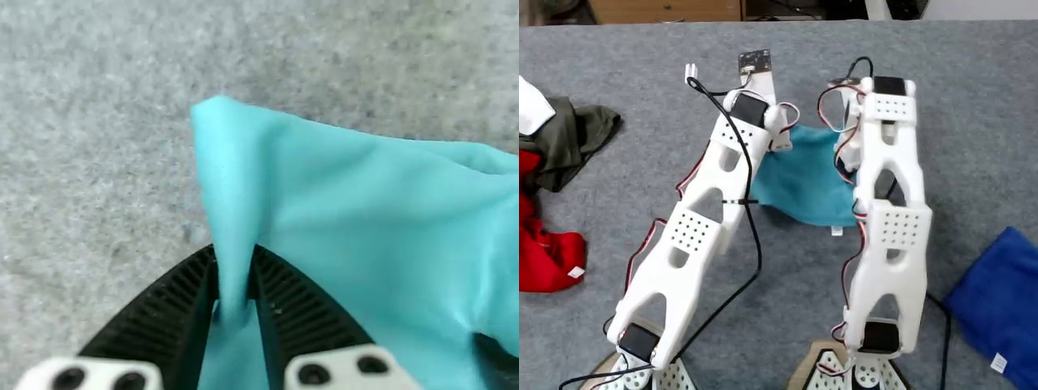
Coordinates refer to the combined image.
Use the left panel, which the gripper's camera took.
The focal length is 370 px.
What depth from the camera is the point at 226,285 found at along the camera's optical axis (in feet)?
0.401

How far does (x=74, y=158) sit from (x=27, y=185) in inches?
0.79

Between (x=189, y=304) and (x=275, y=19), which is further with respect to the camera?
(x=275, y=19)

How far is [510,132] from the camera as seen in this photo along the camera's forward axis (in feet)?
0.518

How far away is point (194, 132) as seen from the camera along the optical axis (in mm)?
141

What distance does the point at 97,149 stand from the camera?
0.138 m

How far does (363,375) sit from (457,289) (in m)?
0.094

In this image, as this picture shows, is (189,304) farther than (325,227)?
No

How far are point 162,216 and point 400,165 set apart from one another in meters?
0.095

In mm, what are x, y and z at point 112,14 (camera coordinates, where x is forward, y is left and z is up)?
(131, 48, 62)

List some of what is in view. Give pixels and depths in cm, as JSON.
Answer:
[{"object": "teal shirt", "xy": [348, 211], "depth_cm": 14.3}]

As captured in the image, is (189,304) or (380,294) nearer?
(189,304)

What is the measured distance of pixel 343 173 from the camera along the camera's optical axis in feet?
0.468

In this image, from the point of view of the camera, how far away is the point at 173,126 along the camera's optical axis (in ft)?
0.459

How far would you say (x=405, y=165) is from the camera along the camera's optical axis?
5.66 inches

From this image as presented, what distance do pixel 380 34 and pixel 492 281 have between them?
105 mm

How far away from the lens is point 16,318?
0.145m

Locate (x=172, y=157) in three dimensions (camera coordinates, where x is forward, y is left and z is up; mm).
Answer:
(142, 30, 13)
